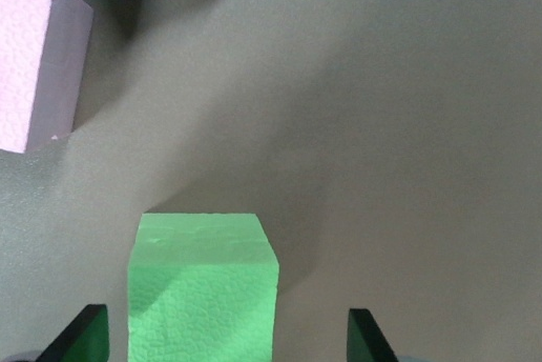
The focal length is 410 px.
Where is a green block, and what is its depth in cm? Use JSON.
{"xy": [201, 302], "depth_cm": 15.7}
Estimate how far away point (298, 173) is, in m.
0.22
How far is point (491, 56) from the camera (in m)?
0.22
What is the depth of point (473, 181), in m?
0.24
